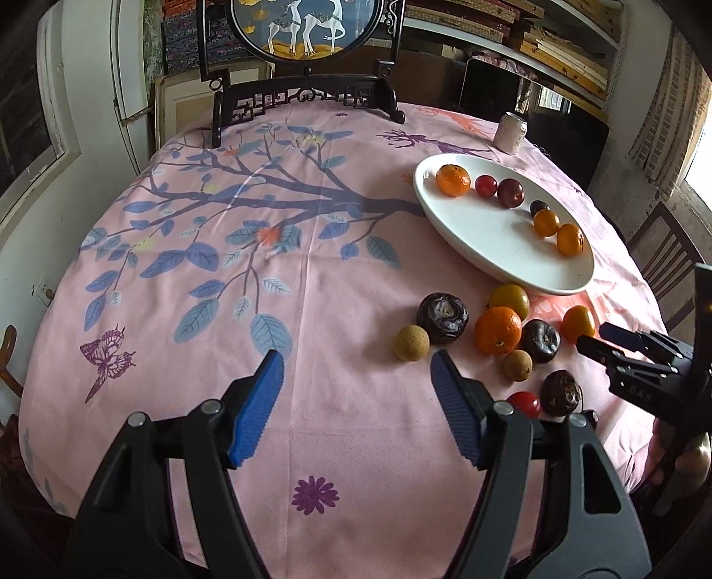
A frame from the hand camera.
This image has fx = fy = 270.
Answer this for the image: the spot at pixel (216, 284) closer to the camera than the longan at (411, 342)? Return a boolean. false
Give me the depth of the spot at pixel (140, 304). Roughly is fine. Approximately 19 centimetres.
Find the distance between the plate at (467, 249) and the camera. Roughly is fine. The plate at (467, 249) sits about 22 centimetres away.
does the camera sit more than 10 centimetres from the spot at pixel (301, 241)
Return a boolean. true
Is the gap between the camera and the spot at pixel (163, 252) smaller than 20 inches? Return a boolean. true
